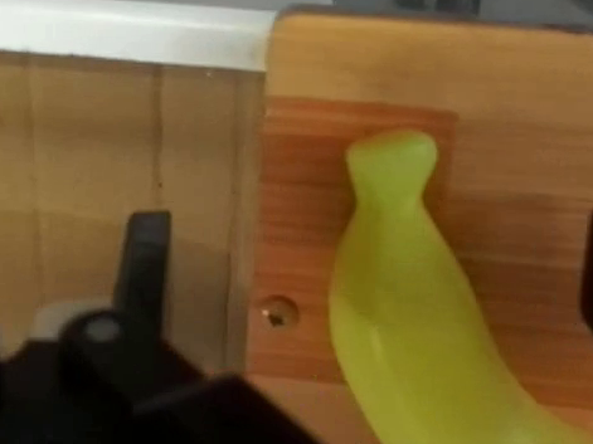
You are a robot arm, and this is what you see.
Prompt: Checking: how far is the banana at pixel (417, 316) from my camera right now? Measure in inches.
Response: roughly 7in

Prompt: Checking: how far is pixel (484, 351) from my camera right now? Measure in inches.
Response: roughly 7in

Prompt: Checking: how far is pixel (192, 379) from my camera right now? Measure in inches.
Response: roughly 4in

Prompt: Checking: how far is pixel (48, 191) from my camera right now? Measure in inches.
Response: roughly 11in

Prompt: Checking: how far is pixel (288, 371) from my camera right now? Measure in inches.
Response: roughly 7in

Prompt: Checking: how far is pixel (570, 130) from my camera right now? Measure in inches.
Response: roughly 6in

